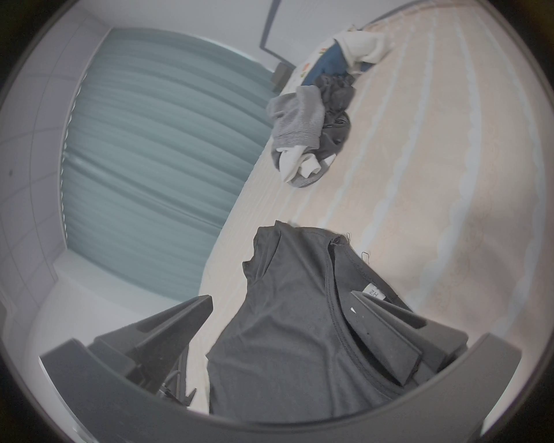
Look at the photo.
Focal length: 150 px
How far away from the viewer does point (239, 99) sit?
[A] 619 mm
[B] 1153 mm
[B]

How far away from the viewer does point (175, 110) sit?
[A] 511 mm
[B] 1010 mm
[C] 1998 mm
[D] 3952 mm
[B]

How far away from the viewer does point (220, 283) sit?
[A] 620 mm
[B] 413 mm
[A]

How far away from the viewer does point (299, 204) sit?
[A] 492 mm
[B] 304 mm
[B]

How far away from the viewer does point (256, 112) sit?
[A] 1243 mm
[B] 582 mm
[A]

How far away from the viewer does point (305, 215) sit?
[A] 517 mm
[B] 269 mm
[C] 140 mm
[B]

